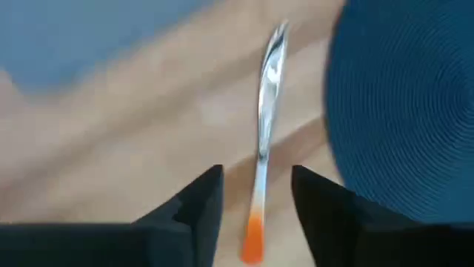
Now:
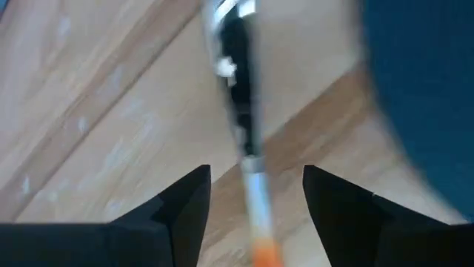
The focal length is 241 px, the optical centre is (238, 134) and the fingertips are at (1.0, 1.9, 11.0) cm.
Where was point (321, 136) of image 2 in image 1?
[300, 149]
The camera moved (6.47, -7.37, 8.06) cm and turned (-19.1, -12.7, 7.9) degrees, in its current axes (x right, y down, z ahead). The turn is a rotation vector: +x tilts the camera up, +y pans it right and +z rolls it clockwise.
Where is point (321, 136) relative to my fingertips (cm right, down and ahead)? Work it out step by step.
In image 1: (300, 149)
Lens distortion: small
Without the rotation = (300, 149) rotated by (19.1, 12.7, -7.9) degrees = (362, 50)
Disparity in y = 50 - 136 = -86 px
Pixels from centre = 50 - 134 = -84 px
Depth = (focal length × move down - pixels from centre × move ahead) / disparity = (241 × (-7.37) - (-84) × 8.06) / (-86) = (-1776.17 - (-677.04)) / (-86) = -1099.13 / (-86) = 12.8 cm
Right of the camera = (x - centre x) × depth / focal length = (321 - 238) × 12.8 / 241 = 4.4 cm
Down from the camera = (y - centre y) × depth / focal length = (136 - 134) × 12.8 / 241 = 0.1 cm
From the fingertips = (right, down, depth) - fingertips = (4.4, 0.1, 12.8) - (1.0, 1.9, 11.0) = (3.4, -1.8, 1.8) cm
Between the fingers? no
